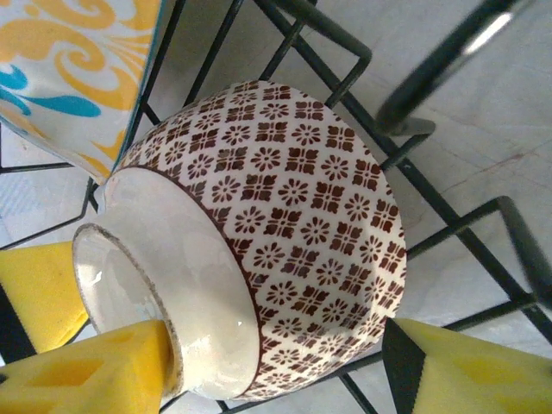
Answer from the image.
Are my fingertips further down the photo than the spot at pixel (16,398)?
no
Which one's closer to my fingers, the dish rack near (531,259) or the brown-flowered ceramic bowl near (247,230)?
the brown-flowered ceramic bowl
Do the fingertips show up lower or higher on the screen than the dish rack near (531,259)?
lower
